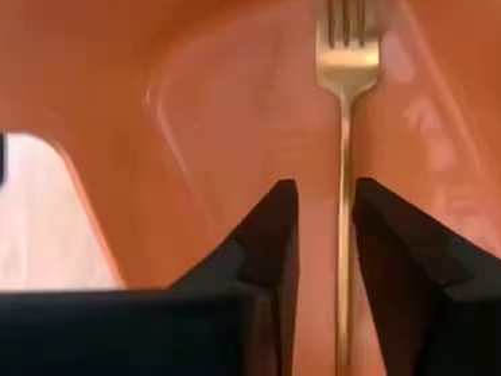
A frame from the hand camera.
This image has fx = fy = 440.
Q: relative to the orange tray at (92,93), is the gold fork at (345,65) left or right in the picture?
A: right
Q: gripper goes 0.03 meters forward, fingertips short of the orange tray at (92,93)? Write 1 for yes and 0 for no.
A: 1
